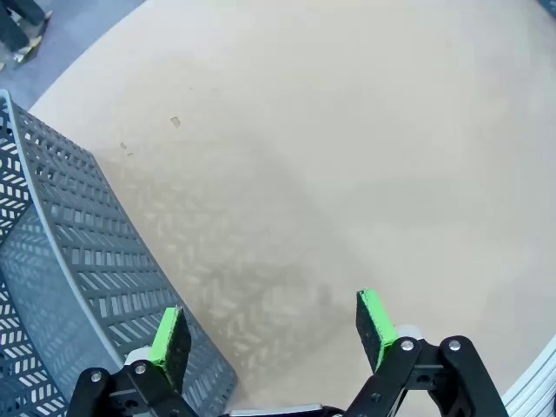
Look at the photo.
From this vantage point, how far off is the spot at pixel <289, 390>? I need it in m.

0.233 m

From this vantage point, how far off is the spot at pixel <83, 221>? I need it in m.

0.183 m

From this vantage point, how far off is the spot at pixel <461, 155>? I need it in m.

0.245 m

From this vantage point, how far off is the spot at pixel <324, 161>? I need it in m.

0.257 m

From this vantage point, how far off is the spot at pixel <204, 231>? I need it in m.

0.259 m

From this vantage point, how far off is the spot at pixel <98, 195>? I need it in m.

0.235 m

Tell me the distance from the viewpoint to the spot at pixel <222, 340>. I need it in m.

0.245 m

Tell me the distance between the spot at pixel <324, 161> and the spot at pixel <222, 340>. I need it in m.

0.173 m

